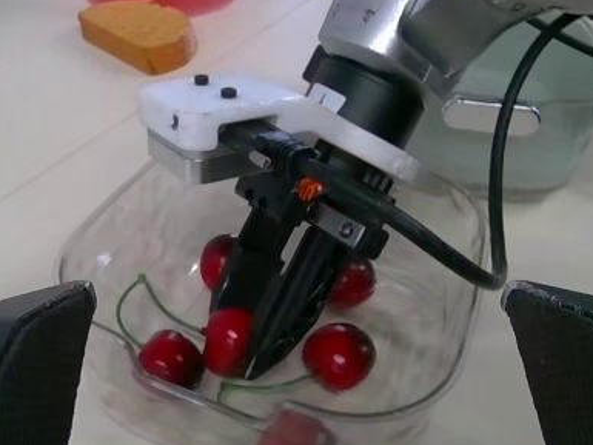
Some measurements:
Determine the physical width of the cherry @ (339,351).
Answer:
Close to 3.0 centimetres.
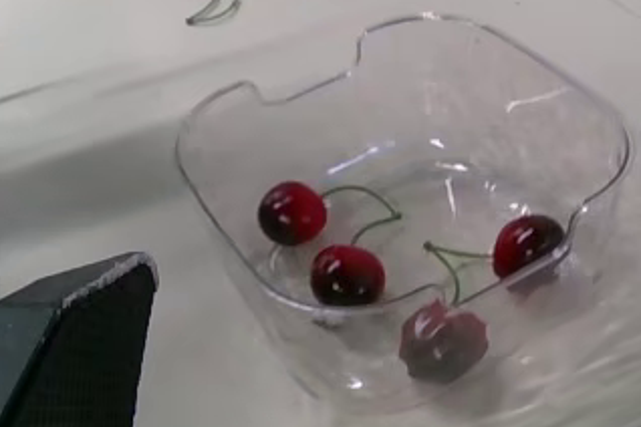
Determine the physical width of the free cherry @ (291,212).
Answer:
Close to 3.1 centimetres.
